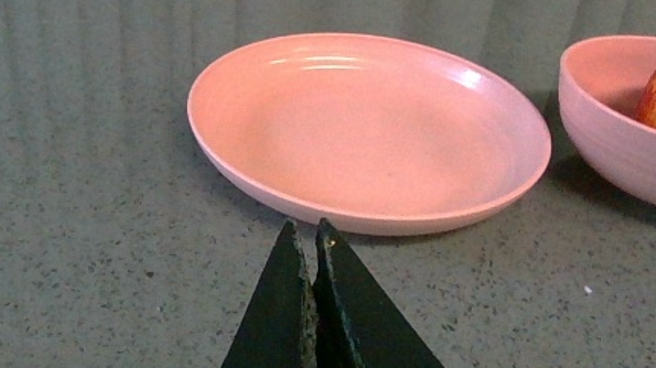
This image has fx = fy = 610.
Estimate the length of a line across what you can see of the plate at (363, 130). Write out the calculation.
Physical span ≈ 17.7 cm
Edges: (186, 104), (546, 164)
Apparent span = √((546 − 186)² + (164 − 104)²) = 365 px
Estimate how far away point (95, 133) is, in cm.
35.3
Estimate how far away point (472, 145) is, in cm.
33.3
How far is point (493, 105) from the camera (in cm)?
34.7
